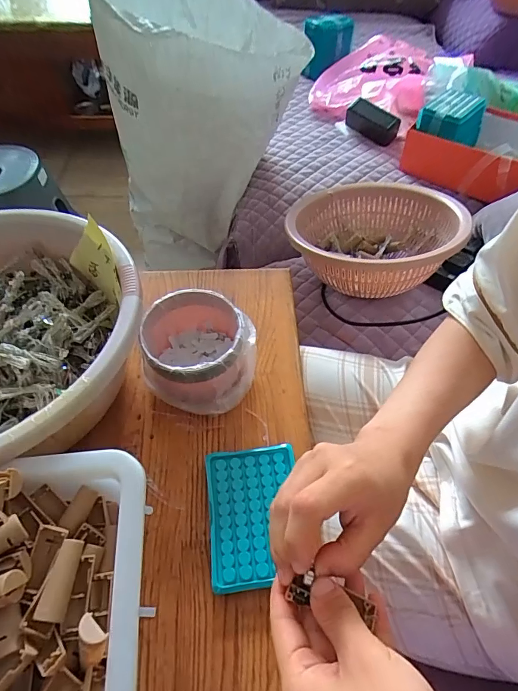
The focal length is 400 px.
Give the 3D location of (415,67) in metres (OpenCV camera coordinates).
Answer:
(0.383, -0.681, 0.986)

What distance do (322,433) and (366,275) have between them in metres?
0.235

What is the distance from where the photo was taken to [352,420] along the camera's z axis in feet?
1.635

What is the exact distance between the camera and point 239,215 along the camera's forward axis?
33.98 inches

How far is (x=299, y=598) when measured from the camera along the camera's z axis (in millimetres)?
230

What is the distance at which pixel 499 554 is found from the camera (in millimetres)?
361

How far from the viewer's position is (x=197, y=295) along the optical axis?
0.487 metres

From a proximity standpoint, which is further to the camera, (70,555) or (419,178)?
(419,178)

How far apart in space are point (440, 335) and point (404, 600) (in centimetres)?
25.3

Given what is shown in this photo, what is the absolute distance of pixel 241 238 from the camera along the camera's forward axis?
0.837 m

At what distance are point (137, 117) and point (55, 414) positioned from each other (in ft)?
2.379

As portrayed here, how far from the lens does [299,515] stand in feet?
0.705

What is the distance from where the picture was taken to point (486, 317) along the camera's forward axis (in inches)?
13.59

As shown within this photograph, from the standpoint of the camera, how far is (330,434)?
0.507 metres

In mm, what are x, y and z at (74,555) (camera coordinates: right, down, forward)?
(-131, 149, 286)

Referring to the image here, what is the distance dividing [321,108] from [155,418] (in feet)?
3.015

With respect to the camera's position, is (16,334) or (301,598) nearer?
(301,598)

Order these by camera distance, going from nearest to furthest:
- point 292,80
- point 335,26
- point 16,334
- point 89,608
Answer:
point 89,608, point 16,334, point 292,80, point 335,26

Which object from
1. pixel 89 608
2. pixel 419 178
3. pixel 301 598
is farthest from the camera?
pixel 419 178

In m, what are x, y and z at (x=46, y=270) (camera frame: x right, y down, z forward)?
(-0.265, -0.094, 0.502)

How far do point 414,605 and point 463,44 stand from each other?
4.933 ft

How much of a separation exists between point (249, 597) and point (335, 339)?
15.18 inches

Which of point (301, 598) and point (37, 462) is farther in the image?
point (37, 462)
